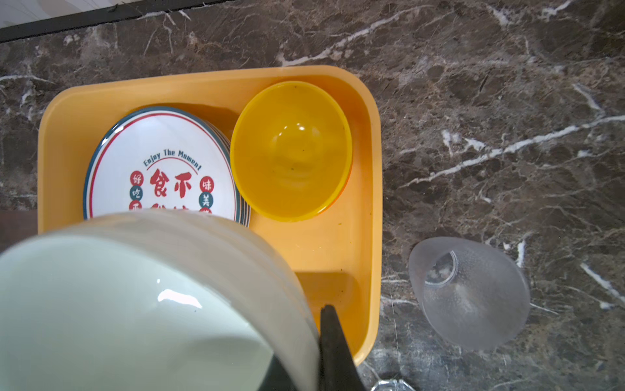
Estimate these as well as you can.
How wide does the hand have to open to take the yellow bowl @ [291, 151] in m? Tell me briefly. Maybe 0.108 m.
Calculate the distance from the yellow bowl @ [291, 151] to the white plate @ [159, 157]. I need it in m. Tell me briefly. About 0.163 m.
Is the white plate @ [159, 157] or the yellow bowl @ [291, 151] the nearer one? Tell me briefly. That would be the yellow bowl.
